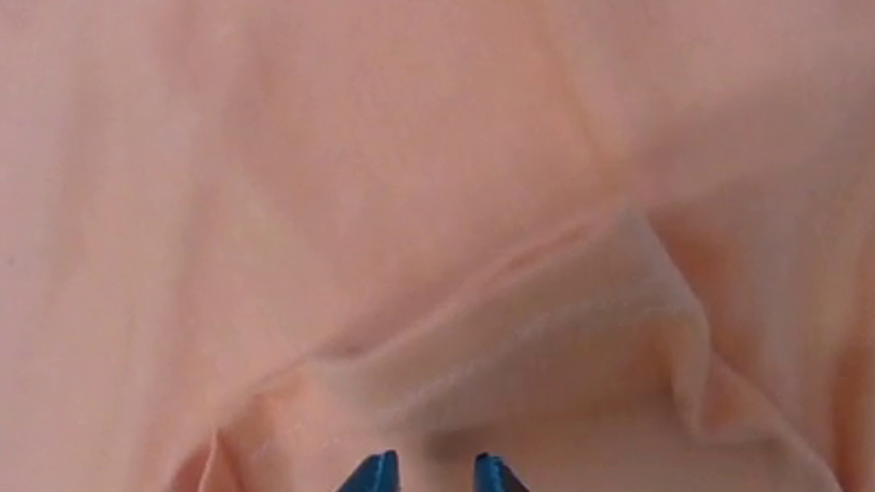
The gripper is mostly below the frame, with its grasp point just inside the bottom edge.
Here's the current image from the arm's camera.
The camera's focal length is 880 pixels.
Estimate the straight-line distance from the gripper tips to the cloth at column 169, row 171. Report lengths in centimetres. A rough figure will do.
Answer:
10
